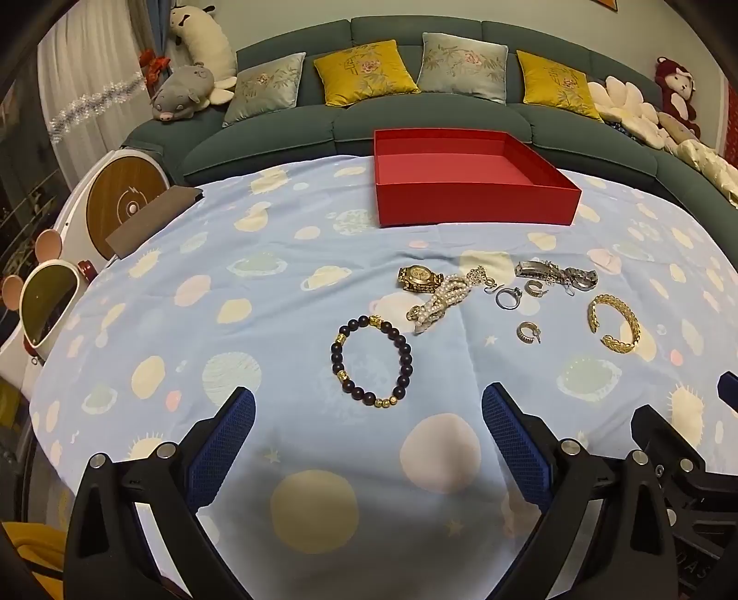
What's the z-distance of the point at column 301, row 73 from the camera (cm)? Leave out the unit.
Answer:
104.0
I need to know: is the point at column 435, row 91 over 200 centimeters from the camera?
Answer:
no
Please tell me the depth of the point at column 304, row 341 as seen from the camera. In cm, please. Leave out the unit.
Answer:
20.7
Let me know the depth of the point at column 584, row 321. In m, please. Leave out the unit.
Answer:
0.188
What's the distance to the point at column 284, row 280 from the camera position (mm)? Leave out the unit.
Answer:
254
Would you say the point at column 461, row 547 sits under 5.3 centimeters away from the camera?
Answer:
no
